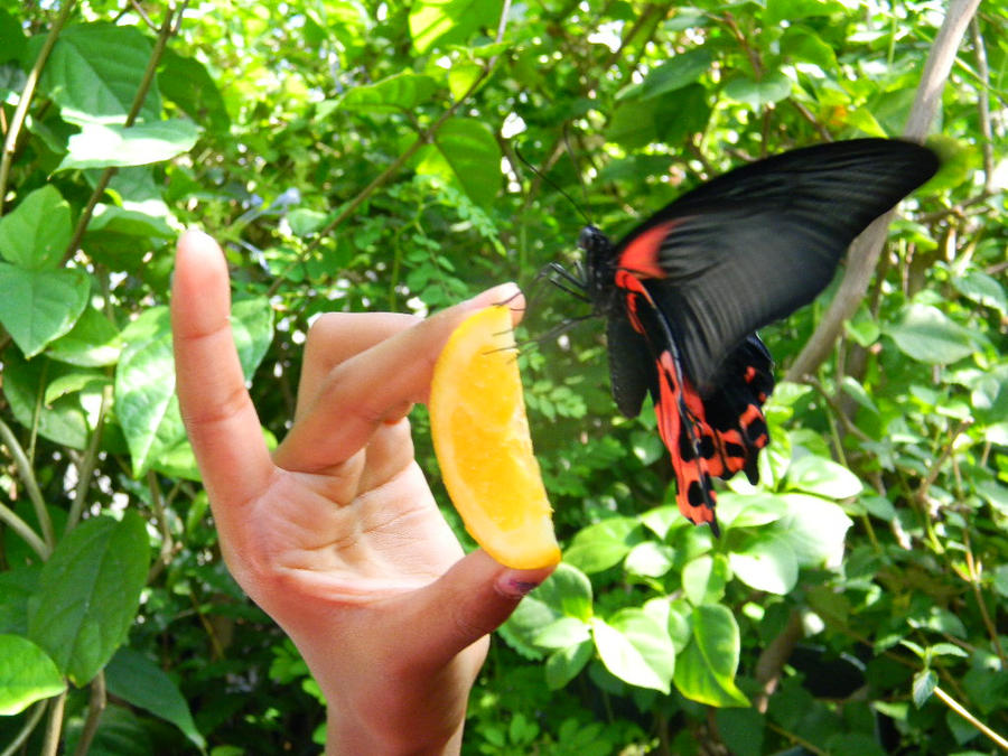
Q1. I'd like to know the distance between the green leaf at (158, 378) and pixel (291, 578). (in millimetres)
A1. Roughly 156 mm.

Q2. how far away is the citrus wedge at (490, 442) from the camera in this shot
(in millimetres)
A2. Roughly 370 mm.

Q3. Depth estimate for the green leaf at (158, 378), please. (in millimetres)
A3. Roughly 548 mm.

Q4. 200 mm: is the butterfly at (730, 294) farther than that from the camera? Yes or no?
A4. Yes.

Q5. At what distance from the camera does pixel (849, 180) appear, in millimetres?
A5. Roughly 364 mm.

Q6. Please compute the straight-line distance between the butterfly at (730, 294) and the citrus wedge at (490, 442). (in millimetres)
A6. Roughly 74 mm.

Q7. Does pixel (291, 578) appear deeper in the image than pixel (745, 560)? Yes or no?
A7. No.

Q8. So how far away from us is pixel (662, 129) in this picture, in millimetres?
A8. Roughly 698 mm.

